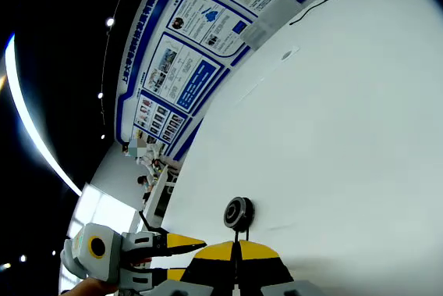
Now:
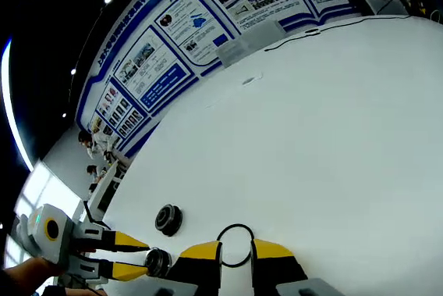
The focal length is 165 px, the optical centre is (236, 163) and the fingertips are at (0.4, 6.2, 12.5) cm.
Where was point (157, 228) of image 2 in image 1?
[227, 225]
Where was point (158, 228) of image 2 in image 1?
[229, 225]
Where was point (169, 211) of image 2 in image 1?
[239, 204]
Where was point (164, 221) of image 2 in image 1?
[235, 216]
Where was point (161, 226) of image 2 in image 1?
[233, 223]
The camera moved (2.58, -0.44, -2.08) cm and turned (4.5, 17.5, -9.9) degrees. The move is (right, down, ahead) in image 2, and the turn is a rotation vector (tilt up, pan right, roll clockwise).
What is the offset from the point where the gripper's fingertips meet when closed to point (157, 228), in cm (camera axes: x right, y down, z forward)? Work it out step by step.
Same point in image 1: (227, 225)
Lens distortion: too large to triangulate
Depth ≈ 19.3 cm
Right of the camera ≈ -10.6 cm
Down from the camera ≈ 8.7 cm
From the fingertips = (right, down, depth) - fingertips = (-10.6, 8.7, 19.3) - (0.4, 6.2, 12.5) = (-11.0, 2.5, 6.8) cm
Between the fingers? no
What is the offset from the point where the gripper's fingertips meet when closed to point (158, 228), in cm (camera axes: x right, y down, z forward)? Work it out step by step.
Same point in image 1: (229, 225)
Lens distortion: too large to triangulate
Depth ≈ 19.3 cm
Right of the camera ≈ -10.5 cm
Down from the camera ≈ 8.7 cm
From the fingertips = (right, down, depth) - fingertips = (-10.5, 8.7, 19.3) - (0.4, 6.2, 12.5) = (-10.9, 2.5, 6.8) cm
Between the fingers? no
